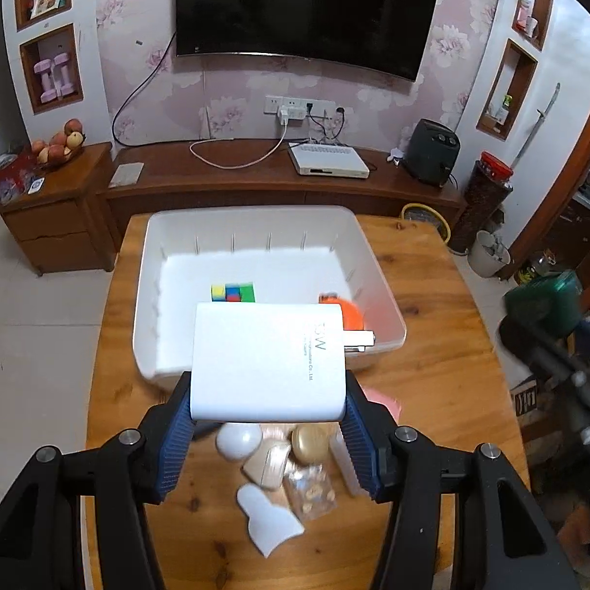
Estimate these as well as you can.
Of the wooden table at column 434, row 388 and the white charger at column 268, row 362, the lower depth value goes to the white charger.
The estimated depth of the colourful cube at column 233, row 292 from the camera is 37cm.
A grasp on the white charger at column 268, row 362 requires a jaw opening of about 5cm.
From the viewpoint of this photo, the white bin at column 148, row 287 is 36cm away.
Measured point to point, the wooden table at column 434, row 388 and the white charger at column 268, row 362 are 38cm apart.
